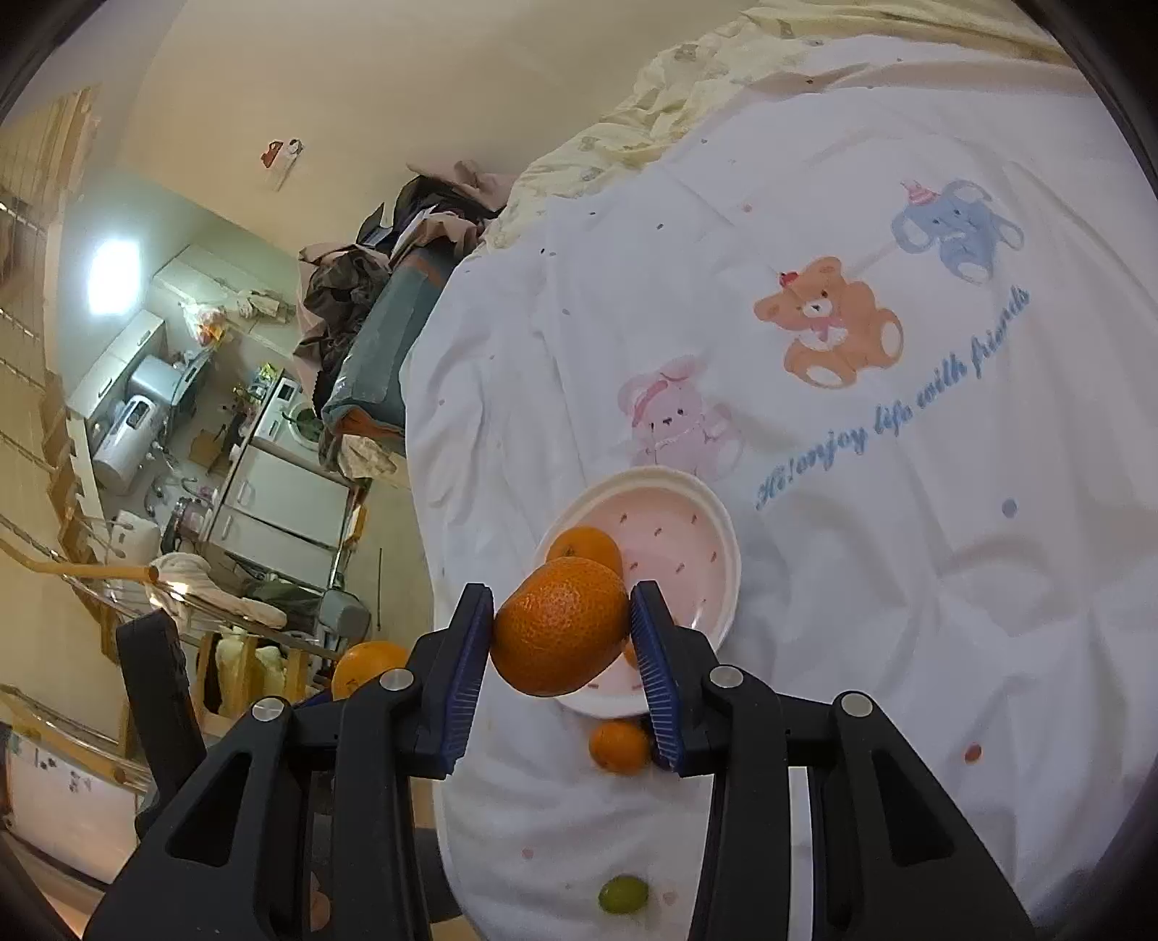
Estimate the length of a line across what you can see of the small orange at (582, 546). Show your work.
Actual size ≈ 5.3 cm
Opposite edges: (554, 540), (620, 555)
Apparent size = √((620 - 554)² + (555 - 540)²) = 68 px
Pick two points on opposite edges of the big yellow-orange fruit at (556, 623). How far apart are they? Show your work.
Actual size ≈ 3.3 cm
Opposite edges: (519, 586), (603, 669)
Apparent size = √((603 - 519)² + (669 - 586)²) = 118 px
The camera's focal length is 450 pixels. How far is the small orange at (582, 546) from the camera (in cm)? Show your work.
Distance from the camera = focal length · actual size / apparent size = 450 · 5.3 / 68 = 35.1 cm
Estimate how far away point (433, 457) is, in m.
0.581
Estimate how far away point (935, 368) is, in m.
0.214
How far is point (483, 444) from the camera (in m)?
0.563
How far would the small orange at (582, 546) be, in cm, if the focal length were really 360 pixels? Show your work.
Distance from the camera = focal length · actual size / apparent size = 360 · 5.3 / 68 = 28.1 cm
